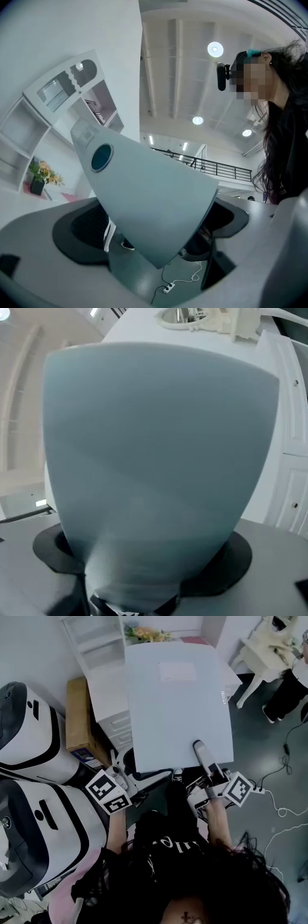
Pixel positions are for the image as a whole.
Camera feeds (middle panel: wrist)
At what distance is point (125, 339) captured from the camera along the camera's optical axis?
1.14m

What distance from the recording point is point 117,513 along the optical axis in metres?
0.05

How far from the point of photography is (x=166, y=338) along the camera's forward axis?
3.210 ft

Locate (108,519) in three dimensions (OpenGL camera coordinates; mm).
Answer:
(-20, -27, -52)

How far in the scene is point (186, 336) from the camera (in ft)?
2.97

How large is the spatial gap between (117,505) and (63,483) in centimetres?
2.5

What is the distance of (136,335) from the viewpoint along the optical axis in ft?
3.56

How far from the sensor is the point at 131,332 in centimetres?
110.5

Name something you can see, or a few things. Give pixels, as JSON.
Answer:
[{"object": "board", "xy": [151, 473]}]

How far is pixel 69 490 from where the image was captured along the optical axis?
4.6cm

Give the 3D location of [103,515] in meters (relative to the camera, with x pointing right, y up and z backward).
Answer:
(-0.022, -0.025, -0.051)

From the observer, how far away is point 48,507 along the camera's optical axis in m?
2.15
